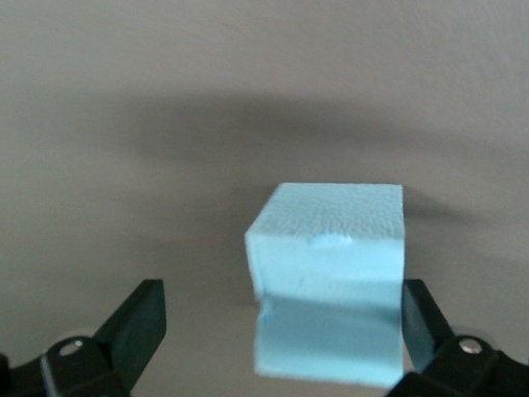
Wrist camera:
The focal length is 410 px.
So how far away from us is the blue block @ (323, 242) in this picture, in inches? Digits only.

5.5

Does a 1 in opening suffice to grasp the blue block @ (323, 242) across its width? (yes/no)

no

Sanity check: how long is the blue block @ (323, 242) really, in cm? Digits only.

8.0

